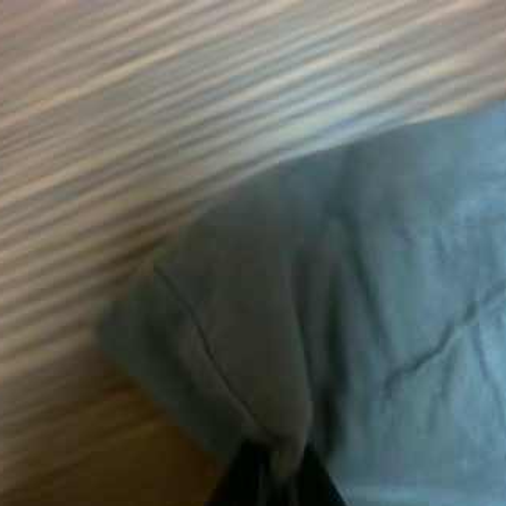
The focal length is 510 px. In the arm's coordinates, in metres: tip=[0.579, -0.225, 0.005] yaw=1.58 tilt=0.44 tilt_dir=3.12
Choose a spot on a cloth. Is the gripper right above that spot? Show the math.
Cloth: at (469, 304)
Going straight down, the gripper lands at: (275, 455)
Error right in the image: about 0.036 m
Error up in the image: about 0.030 m
Image right, in the arm's axes = (cos(yaw), sin(yaw)) = (cos(1.58), sin(1.58)) = (-0.009, 1.000)
Image up, in the arm's axes = (-sin(yaw), cos(yaw)) = (-1.000, -0.009)
Move = error right * image right + error up * image up = 0.036 * (-0.009, 1.000) + 0.030 * (-1.000, -0.009) = (-0.030, 0.036) m
New position = tip + move = (0.579, -0.225) + (-0.030, 0.036) = (0.549, -0.189) m
Length of the move = sqrt((-0.030)^2 + 0.036^2) = 0.047 m
Lined up (within 0.02 m)? 0.047 >= 0.02, so no
